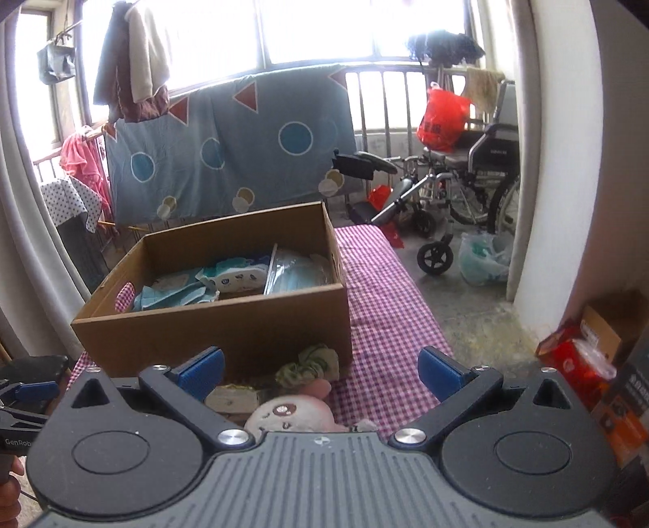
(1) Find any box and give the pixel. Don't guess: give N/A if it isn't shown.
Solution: <226, 325>
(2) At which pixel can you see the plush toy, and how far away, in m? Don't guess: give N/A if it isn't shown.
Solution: <287, 414>, 0.226 metres
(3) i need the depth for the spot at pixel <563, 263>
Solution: 0.694 metres
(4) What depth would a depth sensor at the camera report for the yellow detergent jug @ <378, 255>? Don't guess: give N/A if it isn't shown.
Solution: N/A
